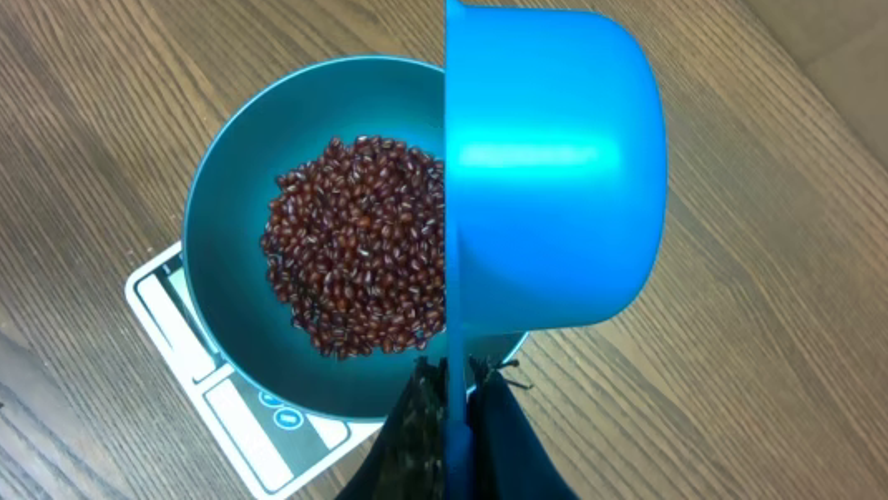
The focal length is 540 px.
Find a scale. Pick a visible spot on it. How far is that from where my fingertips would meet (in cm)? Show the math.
Where the fingertips would meet: at (470, 395), depth ≈ 9.5 cm
Scale: at (282, 442), depth ≈ 29.7 cm
Forward = object depth - fingertip depth = 29.7 - 9.5 = 20.2 cm
Right of the fingertips ≈ -10.4 cm
Down from the fingertips ≈ 10.1 cm
Distance = √(forward² + right² + down²) = √(20.2² + (-10.4)² + 10.1²) = 24.9 cm
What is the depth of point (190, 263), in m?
0.232
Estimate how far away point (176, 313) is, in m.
0.303
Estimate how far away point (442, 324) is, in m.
0.291
